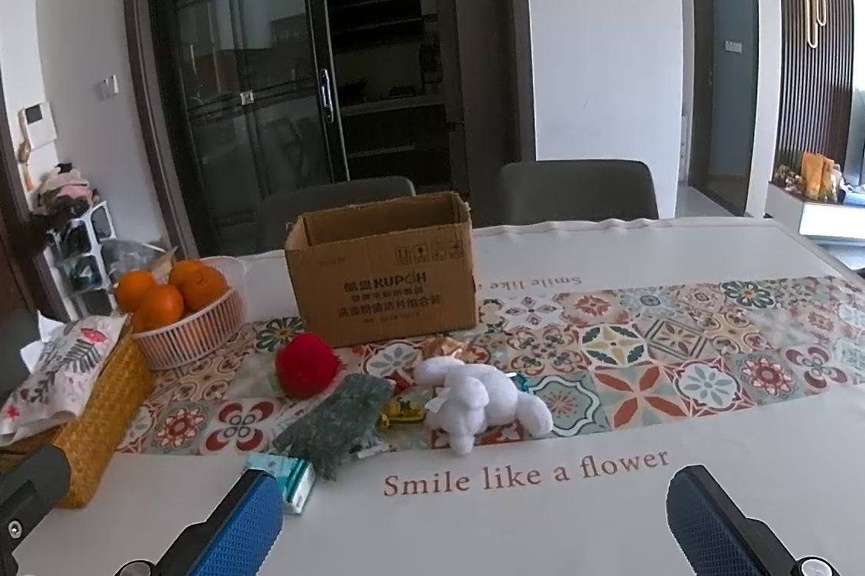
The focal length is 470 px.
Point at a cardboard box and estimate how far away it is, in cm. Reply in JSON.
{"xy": [383, 270], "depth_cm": 56.9}
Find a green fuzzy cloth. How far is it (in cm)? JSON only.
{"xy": [324, 436], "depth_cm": 43.4}
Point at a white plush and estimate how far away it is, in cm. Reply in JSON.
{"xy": [481, 397], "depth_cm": 44.0}
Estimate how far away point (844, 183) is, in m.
2.202
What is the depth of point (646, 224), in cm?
93.2
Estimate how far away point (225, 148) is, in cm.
165.9
